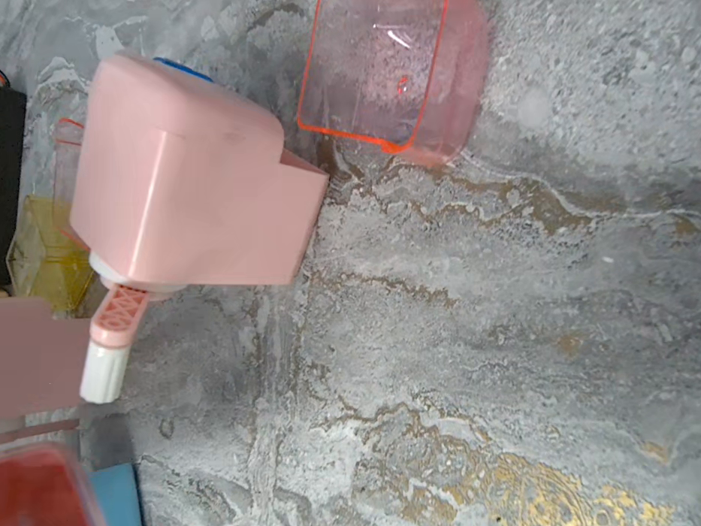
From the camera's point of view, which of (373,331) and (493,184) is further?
(373,331)

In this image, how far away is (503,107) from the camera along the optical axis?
0.177 meters

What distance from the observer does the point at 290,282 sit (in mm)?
236

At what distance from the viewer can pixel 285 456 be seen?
0.788ft

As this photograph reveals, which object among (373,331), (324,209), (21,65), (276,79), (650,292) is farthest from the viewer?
(21,65)

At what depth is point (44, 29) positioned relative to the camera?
0.433 metres

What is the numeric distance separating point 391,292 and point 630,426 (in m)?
0.101

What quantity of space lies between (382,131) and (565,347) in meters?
0.110

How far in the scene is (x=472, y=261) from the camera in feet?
0.595

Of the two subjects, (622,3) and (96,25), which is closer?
(622,3)

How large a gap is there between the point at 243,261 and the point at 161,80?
66 millimetres

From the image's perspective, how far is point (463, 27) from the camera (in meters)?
0.182

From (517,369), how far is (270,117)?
12.5 cm

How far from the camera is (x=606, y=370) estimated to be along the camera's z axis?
0.483 feet

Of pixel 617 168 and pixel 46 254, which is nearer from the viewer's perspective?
pixel 617 168

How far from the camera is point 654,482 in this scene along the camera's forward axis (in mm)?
135

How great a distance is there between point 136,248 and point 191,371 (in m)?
0.124

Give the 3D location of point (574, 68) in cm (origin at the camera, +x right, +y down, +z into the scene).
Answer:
(7.4, -5.9, 16.1)

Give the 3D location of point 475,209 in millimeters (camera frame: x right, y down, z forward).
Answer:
(46, -18, 182)

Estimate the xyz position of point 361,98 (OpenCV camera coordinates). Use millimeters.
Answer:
(7, -64, 221)

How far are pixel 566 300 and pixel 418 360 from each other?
62mm

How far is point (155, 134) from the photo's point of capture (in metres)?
0.176

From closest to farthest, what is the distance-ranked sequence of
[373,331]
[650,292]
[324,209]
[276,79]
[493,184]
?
[650,292] → [493,184] → [373,331] → [324,209] → [276,79]
